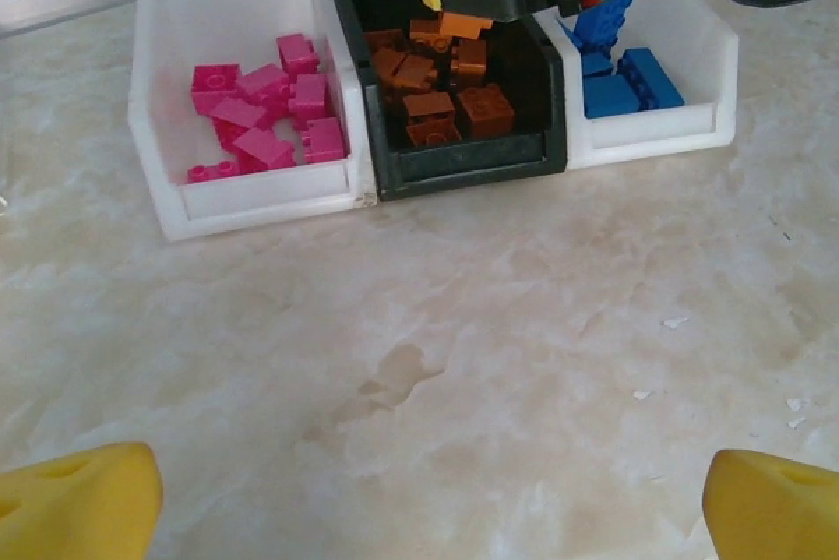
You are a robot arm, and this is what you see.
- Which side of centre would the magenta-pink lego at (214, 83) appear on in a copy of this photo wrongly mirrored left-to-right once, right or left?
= right
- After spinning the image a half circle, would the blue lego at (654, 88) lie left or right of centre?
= left
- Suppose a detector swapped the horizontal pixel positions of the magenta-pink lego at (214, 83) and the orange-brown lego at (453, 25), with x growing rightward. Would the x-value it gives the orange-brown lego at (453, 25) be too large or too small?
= too small
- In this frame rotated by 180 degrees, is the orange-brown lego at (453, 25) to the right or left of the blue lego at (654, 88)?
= right
